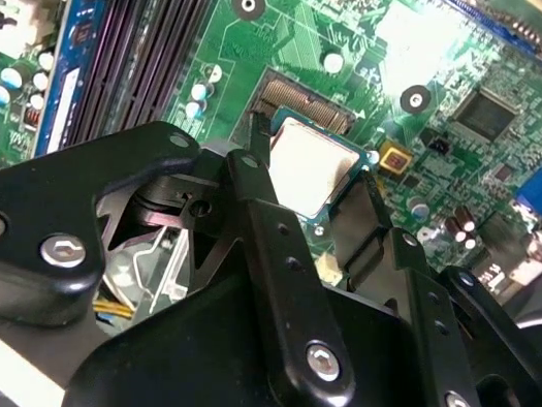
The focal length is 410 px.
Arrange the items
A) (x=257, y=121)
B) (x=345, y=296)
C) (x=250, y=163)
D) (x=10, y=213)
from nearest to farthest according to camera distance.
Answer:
(x=10, y=213)
(x=345, y=296)
(x=250, y=163)
(x=257, y=121)

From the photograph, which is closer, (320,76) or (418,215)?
(320,76)

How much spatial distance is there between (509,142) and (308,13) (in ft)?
0.332

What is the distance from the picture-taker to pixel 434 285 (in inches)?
3.97

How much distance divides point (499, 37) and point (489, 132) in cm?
4.0

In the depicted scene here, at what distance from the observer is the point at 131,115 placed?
0.167 meters

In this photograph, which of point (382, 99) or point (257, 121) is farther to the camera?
point (382, 99)

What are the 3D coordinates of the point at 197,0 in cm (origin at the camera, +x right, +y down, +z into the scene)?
(-2.6, -7.3, 14.4)

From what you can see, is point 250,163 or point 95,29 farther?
point 95,29

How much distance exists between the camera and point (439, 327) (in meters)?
0.088

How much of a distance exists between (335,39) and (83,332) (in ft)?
0.430

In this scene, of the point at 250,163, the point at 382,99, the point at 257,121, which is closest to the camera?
the point at 250,163

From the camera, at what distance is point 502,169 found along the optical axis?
0.177m

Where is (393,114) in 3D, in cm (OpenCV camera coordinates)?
(5.1, -3.7, 16.7)

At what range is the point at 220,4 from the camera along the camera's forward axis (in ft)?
0.482

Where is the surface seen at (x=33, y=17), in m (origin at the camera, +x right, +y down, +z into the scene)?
(-0.079, -0.062, 0.134)

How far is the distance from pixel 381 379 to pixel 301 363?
22mm

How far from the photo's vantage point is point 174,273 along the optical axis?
0.608ft

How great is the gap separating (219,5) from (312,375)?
0.133 m

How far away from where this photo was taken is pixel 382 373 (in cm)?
7.6

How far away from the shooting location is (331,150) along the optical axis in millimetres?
148

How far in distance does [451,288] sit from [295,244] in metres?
0.059

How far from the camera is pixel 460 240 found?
0.607 ft
